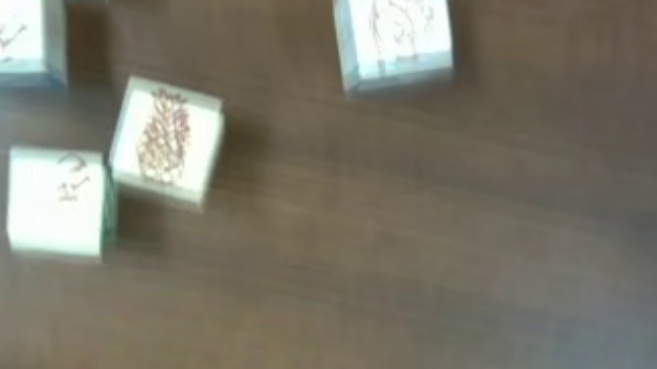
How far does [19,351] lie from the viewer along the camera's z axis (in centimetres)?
22.5

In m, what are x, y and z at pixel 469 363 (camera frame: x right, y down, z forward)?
(0.050, 0.066, 0.251)

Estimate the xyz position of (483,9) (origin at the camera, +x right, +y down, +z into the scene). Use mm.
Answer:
(52, -60, 249)

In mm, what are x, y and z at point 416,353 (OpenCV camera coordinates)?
(31, 62, 248)

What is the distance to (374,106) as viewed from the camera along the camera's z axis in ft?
0.800

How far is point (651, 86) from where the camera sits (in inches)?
10.19

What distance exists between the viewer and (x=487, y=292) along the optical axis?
0.824ft

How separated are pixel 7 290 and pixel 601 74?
0.743 feet

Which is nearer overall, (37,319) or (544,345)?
(37,319)

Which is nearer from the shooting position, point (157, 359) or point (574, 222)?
point (157, 359)

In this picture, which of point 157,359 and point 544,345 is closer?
point 157,359

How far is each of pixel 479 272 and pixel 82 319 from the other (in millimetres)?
146

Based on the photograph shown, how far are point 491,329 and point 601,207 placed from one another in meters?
0.058

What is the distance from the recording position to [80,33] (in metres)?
0.227

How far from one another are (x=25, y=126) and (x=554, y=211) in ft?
0.632

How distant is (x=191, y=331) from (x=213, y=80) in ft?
0.300

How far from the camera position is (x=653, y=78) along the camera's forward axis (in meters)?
0.259

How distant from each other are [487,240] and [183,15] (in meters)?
0.135

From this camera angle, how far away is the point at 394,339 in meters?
0.246

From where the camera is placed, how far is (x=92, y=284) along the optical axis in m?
0.229

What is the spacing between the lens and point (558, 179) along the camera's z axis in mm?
254
